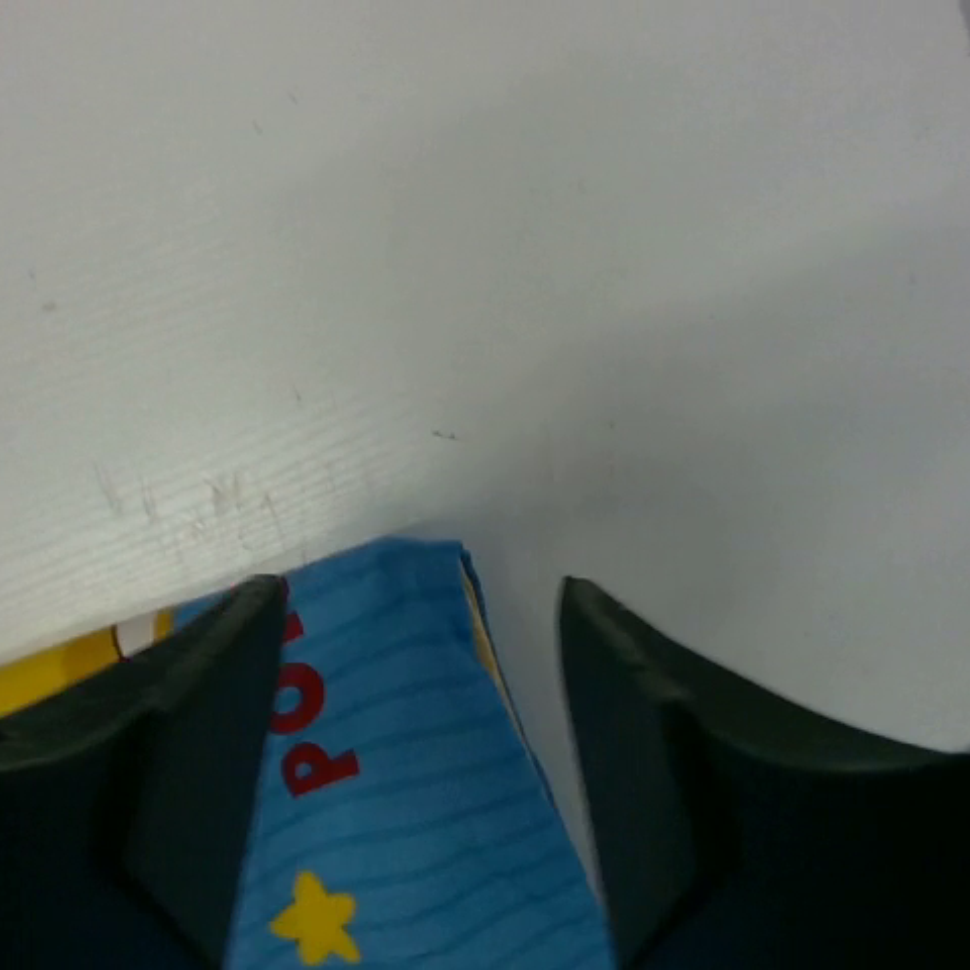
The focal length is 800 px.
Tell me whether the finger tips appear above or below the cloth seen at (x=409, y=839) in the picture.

Above

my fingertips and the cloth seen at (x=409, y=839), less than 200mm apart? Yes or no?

Yes

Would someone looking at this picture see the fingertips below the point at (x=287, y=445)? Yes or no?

Yes

